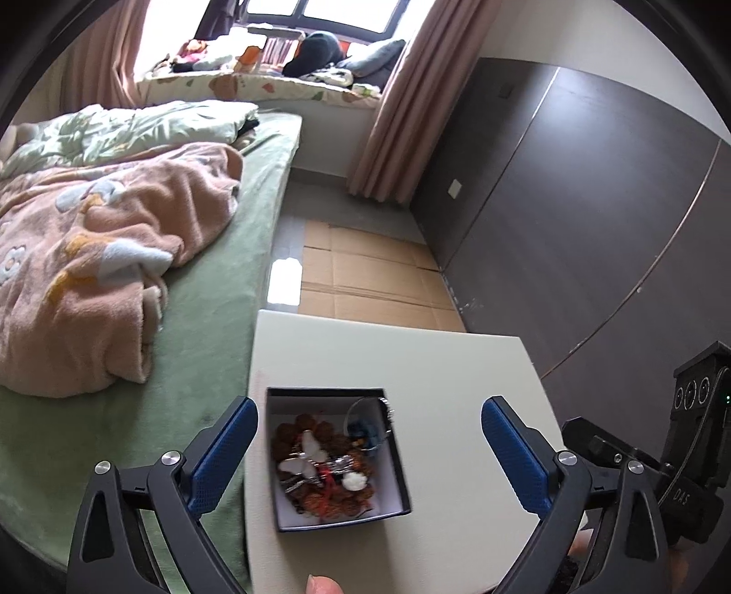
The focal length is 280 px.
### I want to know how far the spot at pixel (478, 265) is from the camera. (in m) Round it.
1.13

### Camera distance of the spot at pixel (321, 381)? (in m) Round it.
0.30

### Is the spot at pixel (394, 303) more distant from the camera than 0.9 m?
Yes.

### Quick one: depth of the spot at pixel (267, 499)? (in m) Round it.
0.20

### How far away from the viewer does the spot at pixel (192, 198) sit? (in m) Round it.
0.35

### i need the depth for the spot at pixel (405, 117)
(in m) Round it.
1.26

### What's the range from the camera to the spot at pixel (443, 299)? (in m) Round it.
1.26

